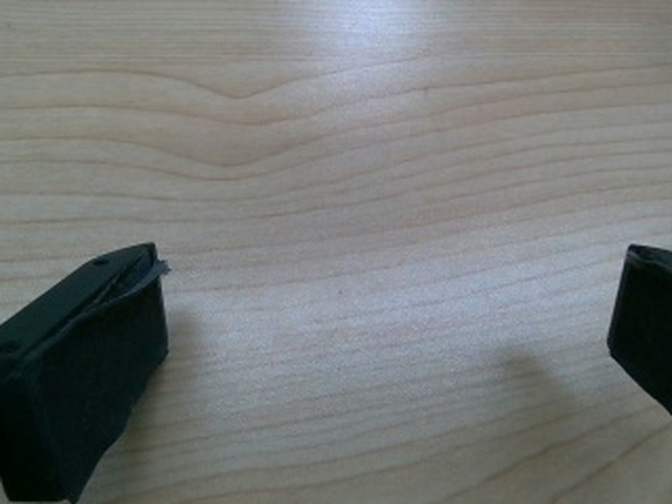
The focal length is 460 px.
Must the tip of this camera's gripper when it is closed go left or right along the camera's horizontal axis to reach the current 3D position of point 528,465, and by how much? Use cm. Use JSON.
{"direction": "right", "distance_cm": 3.0}

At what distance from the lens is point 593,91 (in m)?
0.150

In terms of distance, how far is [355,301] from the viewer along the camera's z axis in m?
0.108

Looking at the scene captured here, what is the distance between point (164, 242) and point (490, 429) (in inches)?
3.38

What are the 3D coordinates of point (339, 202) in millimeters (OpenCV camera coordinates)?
(1, -13, 120)

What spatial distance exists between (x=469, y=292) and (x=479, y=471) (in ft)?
0.131

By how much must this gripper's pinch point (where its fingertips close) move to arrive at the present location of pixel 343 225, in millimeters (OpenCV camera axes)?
(-9, -14, 4)

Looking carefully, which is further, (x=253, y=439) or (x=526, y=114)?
(x=526, y=114)

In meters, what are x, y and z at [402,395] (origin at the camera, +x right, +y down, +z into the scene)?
(0.014, 0.031, 0.099)

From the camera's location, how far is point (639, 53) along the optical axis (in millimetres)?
161

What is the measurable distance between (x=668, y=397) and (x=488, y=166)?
0.076 m

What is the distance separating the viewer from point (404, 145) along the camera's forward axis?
132 mm

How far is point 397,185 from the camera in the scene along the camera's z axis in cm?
12.5

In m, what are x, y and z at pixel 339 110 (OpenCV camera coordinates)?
(0.001, -0.042, 0.136)

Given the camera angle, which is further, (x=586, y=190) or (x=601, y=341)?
(x=586, y=190)

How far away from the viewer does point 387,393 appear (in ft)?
0.324

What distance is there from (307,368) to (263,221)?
39mm

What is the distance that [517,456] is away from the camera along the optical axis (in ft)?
0.312

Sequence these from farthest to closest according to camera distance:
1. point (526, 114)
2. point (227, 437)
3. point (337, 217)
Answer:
point (526, 114) → point (337, 217) → point (227, 437)

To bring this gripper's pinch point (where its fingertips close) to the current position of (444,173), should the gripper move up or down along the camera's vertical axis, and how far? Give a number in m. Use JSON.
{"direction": "up", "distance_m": 0.030}

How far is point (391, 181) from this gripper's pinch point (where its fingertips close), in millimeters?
30

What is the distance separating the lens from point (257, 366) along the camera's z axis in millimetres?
99

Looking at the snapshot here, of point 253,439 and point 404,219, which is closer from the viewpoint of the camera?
point 253,439

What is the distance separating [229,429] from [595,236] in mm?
105

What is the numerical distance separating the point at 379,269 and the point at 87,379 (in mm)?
68

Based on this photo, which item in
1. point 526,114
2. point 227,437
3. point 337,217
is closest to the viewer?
point 227,437

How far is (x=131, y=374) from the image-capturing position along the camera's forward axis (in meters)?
0.076
